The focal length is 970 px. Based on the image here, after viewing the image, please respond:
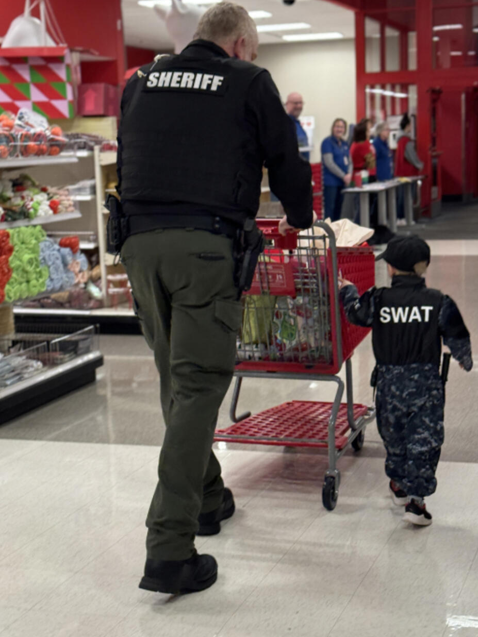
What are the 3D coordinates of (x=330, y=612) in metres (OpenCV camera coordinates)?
(0.25, 0.81, 2.64)

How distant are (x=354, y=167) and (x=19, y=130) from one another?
778 cm

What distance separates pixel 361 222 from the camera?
12414 mm

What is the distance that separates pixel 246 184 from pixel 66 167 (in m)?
4.64

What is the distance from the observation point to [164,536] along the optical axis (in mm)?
2775

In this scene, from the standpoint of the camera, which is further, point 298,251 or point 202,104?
point 298,251

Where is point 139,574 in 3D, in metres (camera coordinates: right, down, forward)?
(-0.30, 0.78, 2.94)

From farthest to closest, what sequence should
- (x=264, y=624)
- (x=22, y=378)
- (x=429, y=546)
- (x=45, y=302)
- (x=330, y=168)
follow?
(x=330, y=168) → (x=45, y=302) → (x=22, y=378) → (x=429, y=546) → (x=264, y=624)

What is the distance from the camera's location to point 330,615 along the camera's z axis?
103 inches

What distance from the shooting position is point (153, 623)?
2.63m

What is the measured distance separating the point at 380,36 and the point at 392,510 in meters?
14.6

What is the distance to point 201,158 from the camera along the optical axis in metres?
2.72

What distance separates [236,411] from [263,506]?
1.36 m

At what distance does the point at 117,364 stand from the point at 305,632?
3.66m

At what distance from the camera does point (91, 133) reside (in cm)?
773

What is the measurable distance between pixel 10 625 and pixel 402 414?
55.8 inches

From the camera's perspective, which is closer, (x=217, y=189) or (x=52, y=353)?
(x=217, y=189)

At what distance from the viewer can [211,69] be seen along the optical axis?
2778mm

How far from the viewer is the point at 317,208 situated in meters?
10.6

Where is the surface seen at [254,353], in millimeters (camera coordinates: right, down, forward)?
(62, 135, 3745)

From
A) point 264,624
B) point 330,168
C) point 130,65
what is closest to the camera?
point 264,624

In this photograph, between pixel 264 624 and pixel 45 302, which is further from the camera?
pixel 45 302

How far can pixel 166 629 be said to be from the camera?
2.59 metres
